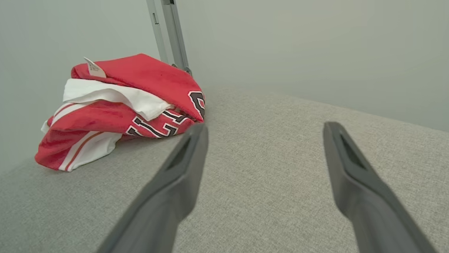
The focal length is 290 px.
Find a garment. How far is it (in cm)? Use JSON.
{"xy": [119, 111], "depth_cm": 39.3}
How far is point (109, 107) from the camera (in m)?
0.389
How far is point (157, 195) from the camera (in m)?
0.080
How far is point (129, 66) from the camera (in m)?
0.439
